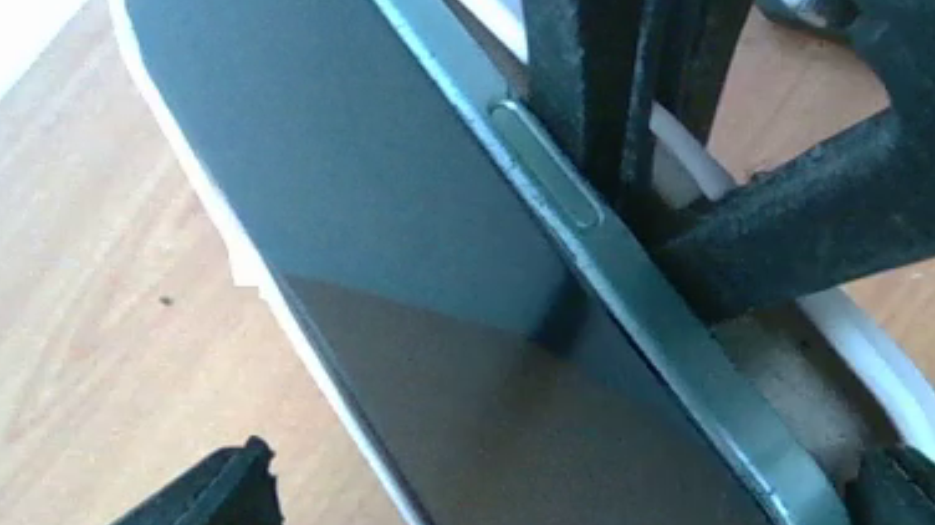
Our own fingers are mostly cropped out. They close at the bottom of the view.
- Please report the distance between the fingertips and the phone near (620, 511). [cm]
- about 1.2 cm
